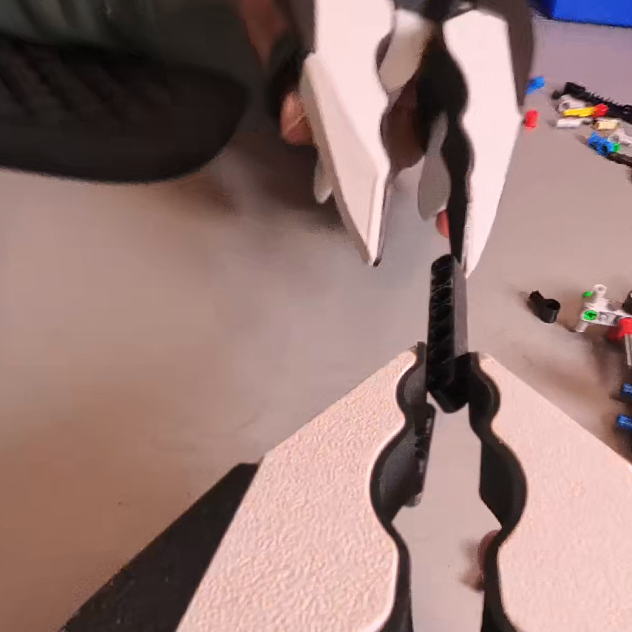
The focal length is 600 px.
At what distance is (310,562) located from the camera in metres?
0.077

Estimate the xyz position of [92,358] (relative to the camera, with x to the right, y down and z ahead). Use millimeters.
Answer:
(-78, 18, 243)

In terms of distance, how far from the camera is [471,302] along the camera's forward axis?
0.260 m

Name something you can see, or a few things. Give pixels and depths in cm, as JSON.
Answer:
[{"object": "grey table", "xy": [51, 352], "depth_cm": 24.6}, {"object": "long black holed beam", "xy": [449, 333], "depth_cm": 14.3}]

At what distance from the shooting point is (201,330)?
0.826 ft

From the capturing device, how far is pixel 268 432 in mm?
216

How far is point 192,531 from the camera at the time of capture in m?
0.086

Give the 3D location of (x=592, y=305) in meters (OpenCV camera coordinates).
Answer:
(0.113, -0.005, 0.228)

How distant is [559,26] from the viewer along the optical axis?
0.469 metres

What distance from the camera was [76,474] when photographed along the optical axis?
0.684 ft

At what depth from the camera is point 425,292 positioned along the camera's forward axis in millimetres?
265
